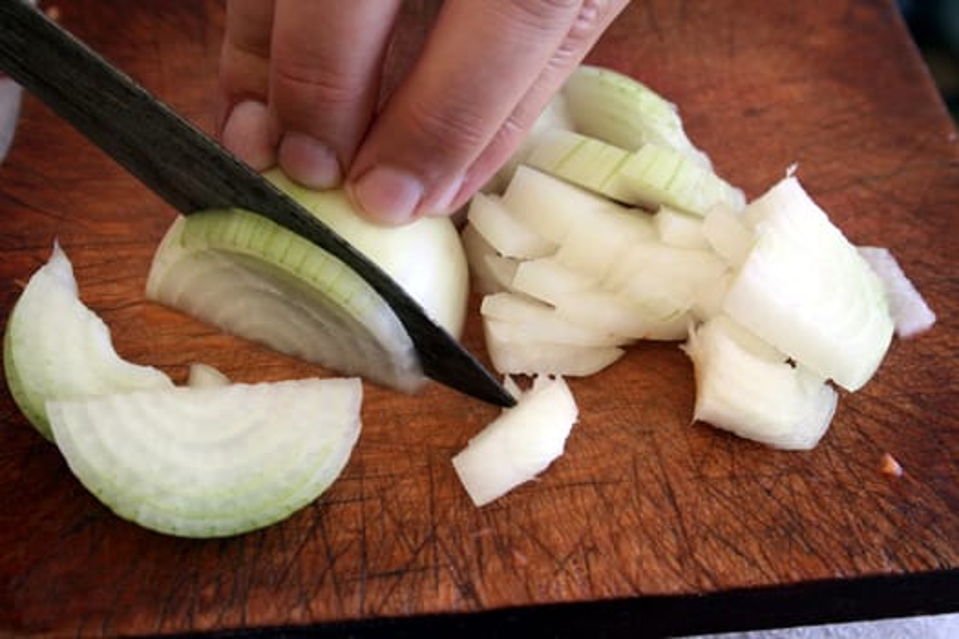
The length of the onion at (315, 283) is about 3.1 inches.
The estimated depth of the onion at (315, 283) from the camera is 15.4 inches.
